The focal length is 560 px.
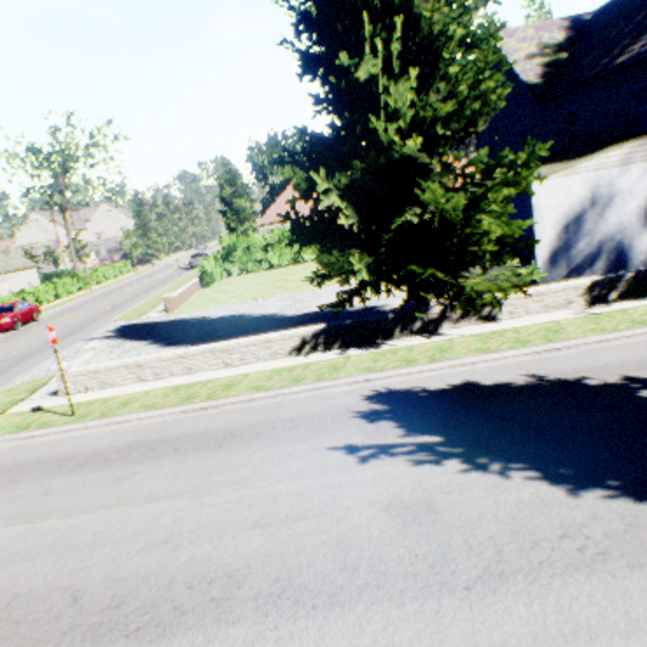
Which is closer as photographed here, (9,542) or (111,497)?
(9,542)

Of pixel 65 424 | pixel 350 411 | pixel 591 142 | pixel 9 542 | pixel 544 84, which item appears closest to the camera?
pixel 9 542

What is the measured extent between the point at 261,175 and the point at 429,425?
210 ft

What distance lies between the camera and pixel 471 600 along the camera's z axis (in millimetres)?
5476

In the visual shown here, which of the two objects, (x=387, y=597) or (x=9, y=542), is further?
(x=9, y=542)

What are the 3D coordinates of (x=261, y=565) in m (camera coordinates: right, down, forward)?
(-0.76, 2.91, 6.46)

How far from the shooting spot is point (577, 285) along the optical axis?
1583cm

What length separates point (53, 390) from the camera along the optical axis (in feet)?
53.6

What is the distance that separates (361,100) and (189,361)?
27.3ft

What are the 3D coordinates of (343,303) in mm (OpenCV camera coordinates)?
(494, -492, 15670)

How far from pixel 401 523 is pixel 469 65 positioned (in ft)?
36.5

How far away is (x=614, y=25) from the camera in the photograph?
2626 cm

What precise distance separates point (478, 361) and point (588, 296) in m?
4.98

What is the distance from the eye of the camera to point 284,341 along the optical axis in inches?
614

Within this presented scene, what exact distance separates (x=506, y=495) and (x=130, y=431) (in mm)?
8130

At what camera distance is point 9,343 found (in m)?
28.8

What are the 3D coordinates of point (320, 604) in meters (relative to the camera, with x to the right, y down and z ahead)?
(-0.04, 2.95, 5.68)

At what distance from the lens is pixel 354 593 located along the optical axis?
5.78 m

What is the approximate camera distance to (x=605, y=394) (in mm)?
10028

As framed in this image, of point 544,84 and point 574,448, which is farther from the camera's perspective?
point 544,84

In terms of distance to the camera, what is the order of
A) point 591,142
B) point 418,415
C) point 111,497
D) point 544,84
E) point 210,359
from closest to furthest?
1. point 111,497
2. point 418,415
3. point 210,359
4. point 591,142
5. point 544,84

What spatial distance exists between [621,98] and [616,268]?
279 inches

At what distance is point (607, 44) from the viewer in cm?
2486
